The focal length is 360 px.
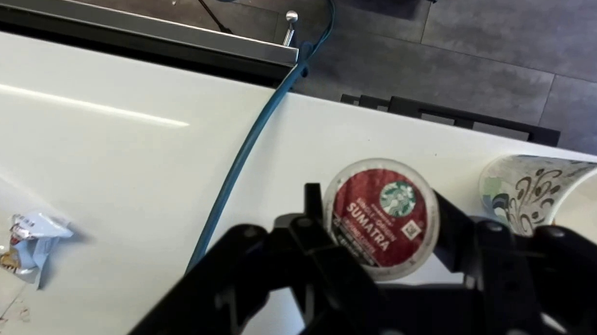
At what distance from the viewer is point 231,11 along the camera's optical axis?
1.16 metres

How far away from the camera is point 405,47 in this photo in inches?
45.82

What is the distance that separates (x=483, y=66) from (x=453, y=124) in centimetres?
85.6

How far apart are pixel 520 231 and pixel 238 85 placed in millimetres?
253

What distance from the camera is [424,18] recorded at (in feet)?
3.77

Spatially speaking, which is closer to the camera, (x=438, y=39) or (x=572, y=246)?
(x=572, y=246)

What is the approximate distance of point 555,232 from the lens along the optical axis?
4.64 inches

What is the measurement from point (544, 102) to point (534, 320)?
4.475 ft

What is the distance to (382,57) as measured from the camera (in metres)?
1.17

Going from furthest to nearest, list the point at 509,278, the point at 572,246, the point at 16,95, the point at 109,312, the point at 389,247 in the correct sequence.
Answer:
the point at 109,312 > the point at 16,95 > the point at 389,247 > the point at 572,246 > the point at 509,278

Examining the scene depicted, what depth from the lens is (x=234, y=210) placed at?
337 millimetres

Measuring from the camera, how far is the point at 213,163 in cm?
33.0

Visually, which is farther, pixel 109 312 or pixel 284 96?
pixel 109 312

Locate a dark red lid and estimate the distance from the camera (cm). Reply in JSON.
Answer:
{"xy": [385, 218], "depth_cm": 14.2}

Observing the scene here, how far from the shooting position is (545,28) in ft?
3.72

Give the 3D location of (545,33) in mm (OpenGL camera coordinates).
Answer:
(793, 433, -1137)

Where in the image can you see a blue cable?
(232, 170)

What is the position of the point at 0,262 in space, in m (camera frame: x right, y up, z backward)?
(-0.270, -0.086, -0.326)

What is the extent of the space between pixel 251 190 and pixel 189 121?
8.5 centimetres
